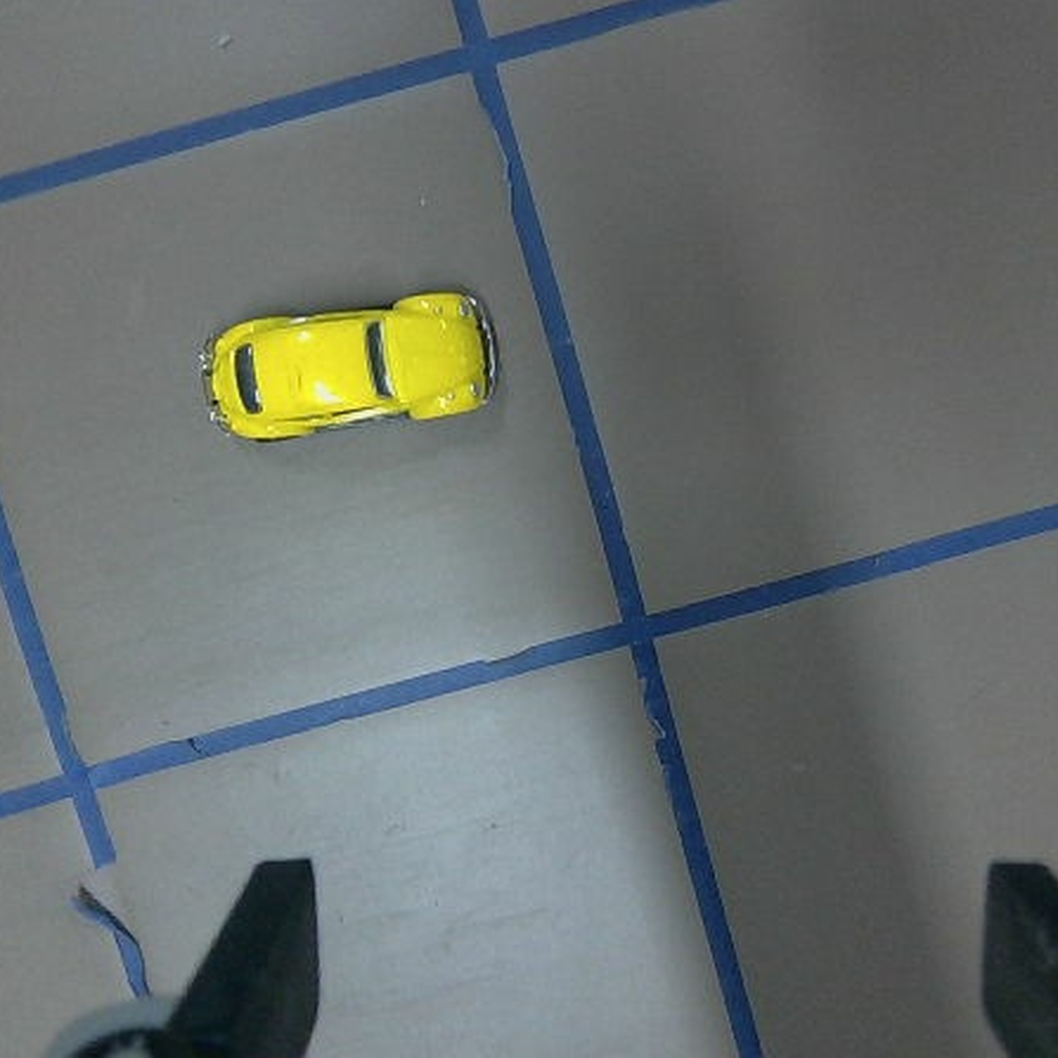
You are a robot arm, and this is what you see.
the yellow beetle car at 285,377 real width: 4 centimetres
